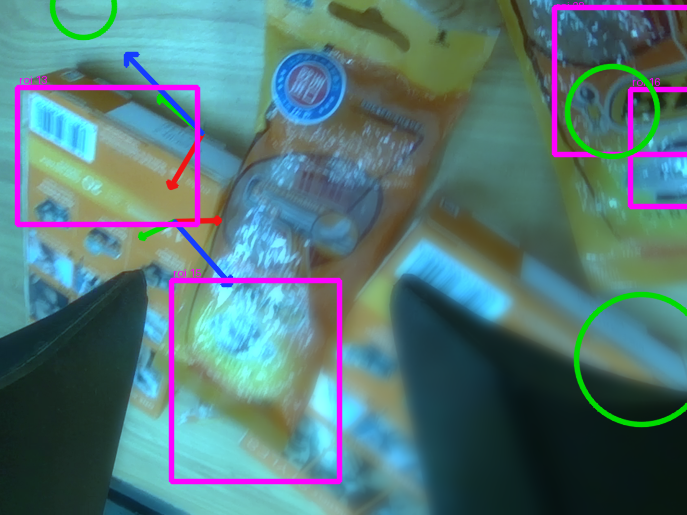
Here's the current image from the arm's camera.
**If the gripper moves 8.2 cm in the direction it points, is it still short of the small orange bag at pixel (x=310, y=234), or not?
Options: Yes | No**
No

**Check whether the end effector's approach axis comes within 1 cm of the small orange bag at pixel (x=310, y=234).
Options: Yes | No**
No

